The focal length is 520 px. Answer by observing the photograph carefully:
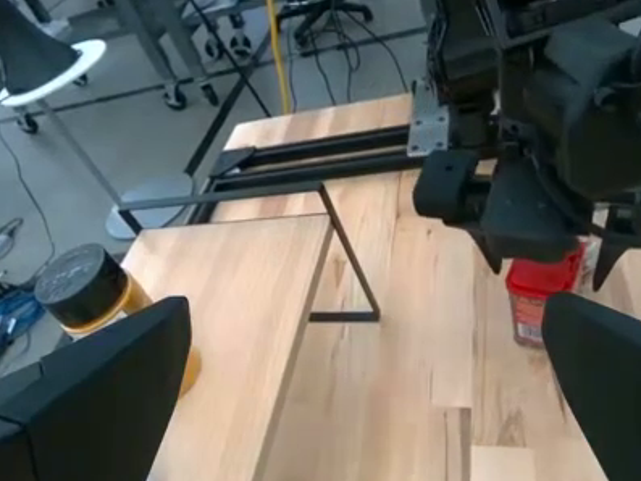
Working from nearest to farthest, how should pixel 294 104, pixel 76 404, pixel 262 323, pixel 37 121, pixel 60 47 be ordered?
pixel 76 404 → pixel 262 323 → pixel 60 47 → pixel 294 104 → pixel 37 121

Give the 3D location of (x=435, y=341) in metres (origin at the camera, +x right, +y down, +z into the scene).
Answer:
(0.107, 0.093, 0.486)

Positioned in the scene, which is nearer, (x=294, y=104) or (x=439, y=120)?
(x=439, y=120)

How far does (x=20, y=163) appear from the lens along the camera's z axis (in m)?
3.059

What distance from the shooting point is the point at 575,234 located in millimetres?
300

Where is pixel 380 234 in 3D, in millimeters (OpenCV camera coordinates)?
(70, -7, 610)

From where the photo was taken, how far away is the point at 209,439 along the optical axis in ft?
1.043

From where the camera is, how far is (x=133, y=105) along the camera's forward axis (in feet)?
10.148

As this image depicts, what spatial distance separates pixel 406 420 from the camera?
44.2 centimetres

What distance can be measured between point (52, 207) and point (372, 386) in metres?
2.487

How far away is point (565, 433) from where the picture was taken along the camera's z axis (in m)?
0.394

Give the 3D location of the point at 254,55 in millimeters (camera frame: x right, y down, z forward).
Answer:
(-381, -1070, 3004)

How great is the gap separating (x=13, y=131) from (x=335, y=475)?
3.827 meters

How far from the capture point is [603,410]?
88 mm

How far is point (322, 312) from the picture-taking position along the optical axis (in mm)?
556

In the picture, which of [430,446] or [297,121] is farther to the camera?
[297,121]

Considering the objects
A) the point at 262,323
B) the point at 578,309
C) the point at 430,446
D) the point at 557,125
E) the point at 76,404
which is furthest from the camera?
the point at 430,446

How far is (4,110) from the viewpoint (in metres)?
3.703

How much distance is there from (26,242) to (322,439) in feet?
7.691

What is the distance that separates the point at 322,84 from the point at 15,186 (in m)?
1.773

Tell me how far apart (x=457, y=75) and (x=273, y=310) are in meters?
0.333

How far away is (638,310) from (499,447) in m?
0.170

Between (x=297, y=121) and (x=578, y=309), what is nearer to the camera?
(x=578, y=309)
